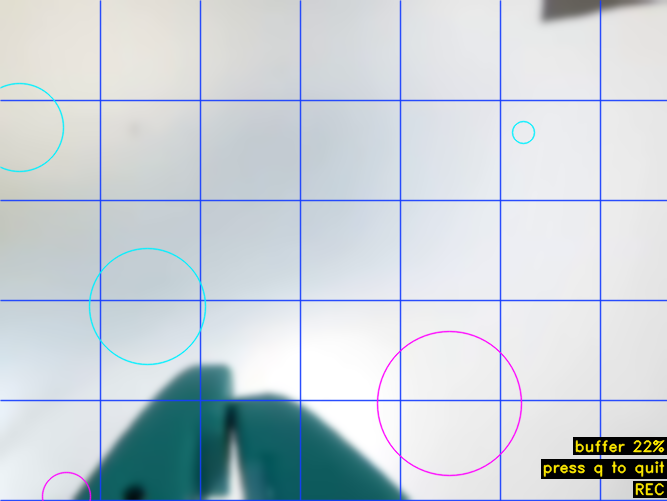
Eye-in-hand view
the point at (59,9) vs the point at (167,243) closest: the point at (59,9)
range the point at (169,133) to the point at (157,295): 53 mm
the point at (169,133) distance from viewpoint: 164 mm
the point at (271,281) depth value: 199 mm
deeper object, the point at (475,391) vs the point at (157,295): the point at (475,391)
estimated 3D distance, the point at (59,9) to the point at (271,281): 92 mm
